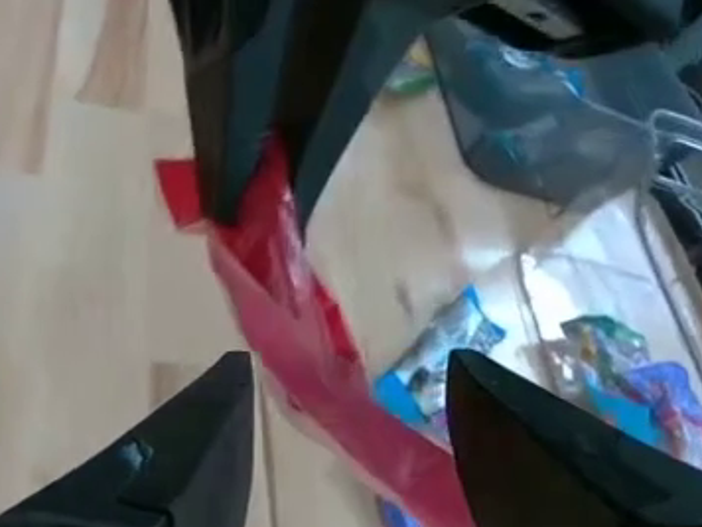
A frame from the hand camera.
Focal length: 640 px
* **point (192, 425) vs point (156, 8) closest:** point (192, 425)
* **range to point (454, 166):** 40.9 centimeters
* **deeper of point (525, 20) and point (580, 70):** point (580, 70)
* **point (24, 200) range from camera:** 24.7 centimeters
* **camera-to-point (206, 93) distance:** 13.6 centimeters
